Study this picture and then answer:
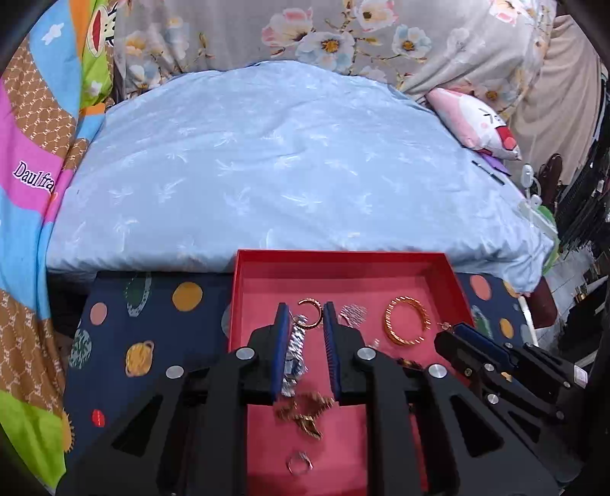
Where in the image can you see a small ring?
(300, 464)

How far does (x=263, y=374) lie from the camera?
0.068m

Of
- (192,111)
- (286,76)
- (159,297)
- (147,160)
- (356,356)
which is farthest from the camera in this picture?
(286,76)

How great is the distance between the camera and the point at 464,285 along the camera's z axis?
0.950 feet

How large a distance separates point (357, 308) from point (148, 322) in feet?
0.751

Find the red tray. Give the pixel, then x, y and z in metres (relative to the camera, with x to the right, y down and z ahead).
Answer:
(343, 258), at (0.039, 0.010, 0.238)

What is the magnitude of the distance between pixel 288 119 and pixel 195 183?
26.9 cm

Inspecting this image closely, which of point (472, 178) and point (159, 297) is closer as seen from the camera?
point (159, 297)

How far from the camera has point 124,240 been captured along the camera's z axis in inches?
8.17

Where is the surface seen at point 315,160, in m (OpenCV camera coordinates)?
(0.016, -0.137, 0.351)

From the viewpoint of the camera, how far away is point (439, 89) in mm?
688

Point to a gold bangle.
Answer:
(406, 321)

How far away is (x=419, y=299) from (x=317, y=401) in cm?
17.4

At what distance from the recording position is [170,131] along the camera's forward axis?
0.365 m

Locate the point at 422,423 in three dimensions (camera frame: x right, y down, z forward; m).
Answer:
(0.037, 0.056, 0.052)

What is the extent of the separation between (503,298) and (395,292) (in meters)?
0.229

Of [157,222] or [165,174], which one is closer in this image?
[157,222]

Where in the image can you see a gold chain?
[305, 414]

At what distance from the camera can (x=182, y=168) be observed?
0.294 meters

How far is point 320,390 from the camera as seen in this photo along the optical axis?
0.186 m

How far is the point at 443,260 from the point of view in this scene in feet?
0.826
